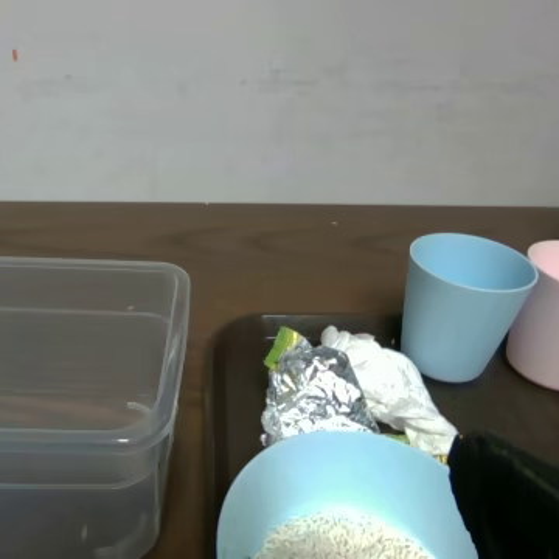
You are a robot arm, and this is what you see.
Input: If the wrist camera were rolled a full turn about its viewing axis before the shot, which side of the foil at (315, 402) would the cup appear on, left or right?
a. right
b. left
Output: a.
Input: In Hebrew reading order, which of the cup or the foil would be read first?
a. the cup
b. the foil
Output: a.
